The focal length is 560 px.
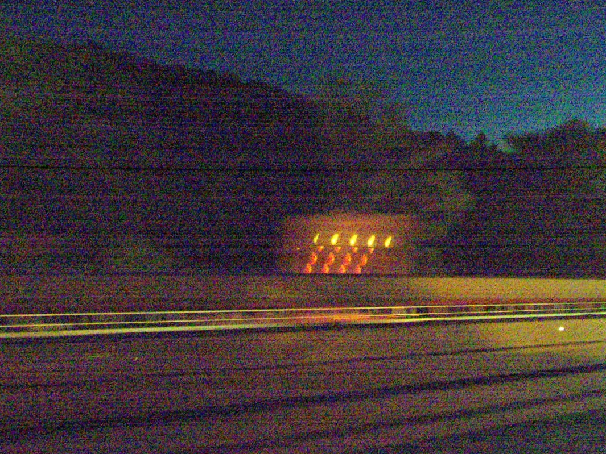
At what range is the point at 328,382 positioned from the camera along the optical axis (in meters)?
3.20

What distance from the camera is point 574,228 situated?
54.7 m

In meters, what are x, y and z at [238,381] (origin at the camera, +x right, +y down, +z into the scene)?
(-0.34, 0.79, 2.92)

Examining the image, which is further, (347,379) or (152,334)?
(347,379)

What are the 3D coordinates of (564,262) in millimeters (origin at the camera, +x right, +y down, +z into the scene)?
(25286, 3286, 53268)

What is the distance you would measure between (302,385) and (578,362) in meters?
2.41

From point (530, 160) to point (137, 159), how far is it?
1458 inches

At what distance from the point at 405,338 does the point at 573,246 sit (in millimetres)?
55131

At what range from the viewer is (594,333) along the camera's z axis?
4325mm

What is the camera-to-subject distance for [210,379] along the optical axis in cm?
285

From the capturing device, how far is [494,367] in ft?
12.4

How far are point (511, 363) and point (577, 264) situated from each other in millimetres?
57826

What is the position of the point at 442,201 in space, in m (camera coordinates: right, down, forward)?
(9.96, -1.71, 39.61)

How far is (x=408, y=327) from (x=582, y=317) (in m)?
1.87

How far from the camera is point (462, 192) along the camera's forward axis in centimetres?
3893

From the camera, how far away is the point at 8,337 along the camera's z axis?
2.42m

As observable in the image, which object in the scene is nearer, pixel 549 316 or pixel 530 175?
pixel 549 316

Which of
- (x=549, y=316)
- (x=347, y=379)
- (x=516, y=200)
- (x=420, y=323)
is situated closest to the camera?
(x=347, y=379)

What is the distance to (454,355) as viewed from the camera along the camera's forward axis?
142 inches

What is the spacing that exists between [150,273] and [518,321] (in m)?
2.61

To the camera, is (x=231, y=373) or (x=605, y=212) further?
(x=605, y=212)

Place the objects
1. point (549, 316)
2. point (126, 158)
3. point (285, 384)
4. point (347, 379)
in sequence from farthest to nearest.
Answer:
point (126, 158), point (549, 316), point (347, 379), point (285, 384)

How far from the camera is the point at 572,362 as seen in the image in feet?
13.8
